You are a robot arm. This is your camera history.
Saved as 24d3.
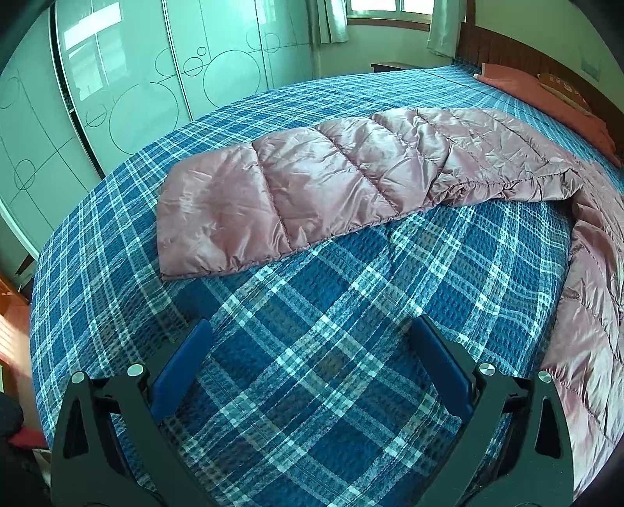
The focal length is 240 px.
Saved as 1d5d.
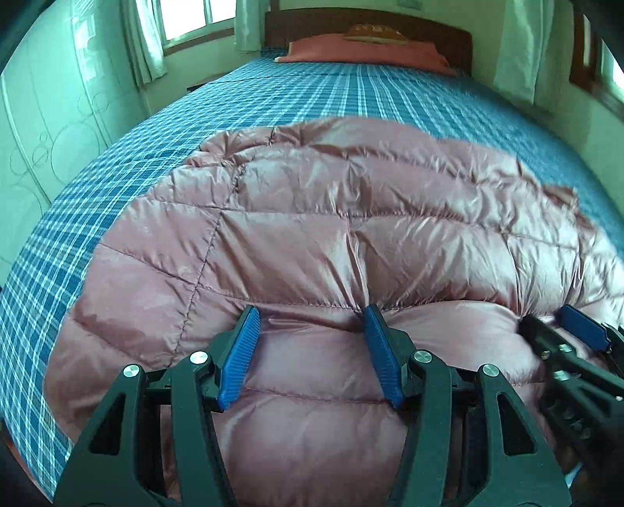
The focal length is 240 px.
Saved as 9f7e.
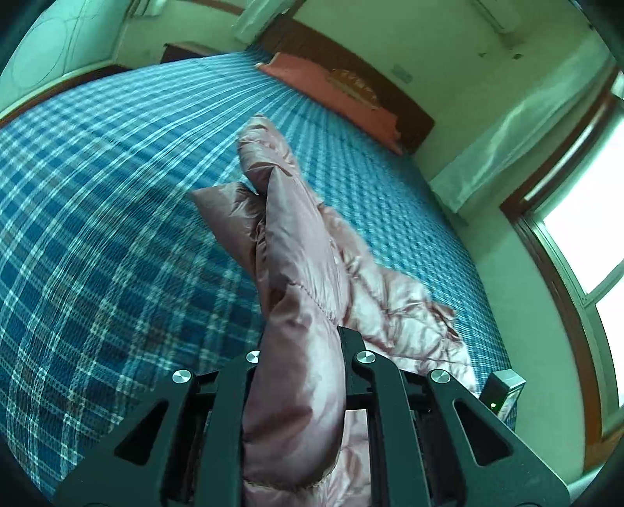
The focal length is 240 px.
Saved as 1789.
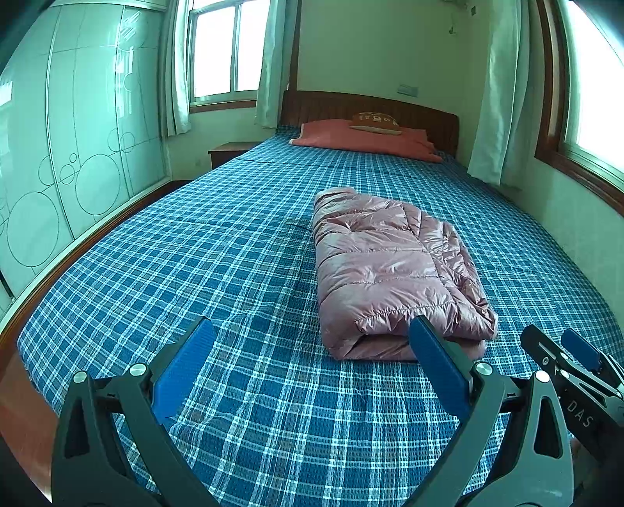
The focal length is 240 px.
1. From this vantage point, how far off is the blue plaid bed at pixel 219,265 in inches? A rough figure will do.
17
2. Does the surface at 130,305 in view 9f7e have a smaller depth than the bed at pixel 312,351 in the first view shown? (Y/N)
N
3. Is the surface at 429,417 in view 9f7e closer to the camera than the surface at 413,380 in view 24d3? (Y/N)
Y
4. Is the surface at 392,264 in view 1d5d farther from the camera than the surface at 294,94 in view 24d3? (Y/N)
N
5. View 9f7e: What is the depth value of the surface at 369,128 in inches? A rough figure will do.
50
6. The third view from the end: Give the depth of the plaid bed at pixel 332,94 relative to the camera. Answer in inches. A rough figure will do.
18
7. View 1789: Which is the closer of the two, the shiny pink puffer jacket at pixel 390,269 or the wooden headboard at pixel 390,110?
shiny pink puffer jacket
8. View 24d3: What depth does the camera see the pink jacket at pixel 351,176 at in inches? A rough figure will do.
6
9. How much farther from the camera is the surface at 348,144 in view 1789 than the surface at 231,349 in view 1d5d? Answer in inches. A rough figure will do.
52
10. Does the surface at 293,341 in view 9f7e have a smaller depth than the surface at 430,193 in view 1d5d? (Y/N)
Y
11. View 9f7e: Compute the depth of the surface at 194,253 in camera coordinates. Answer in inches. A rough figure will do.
9
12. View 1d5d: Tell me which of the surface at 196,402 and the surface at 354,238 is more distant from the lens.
surface at 354,238
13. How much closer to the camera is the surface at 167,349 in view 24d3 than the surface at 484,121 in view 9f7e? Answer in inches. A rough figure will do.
44
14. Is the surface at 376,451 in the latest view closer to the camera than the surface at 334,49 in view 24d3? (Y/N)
Y
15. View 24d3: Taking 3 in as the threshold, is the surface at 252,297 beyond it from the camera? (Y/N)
Y
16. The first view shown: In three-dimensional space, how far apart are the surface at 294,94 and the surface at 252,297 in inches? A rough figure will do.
14
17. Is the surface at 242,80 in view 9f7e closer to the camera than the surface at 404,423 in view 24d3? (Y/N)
N
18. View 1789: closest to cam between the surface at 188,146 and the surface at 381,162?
surface at 381,162
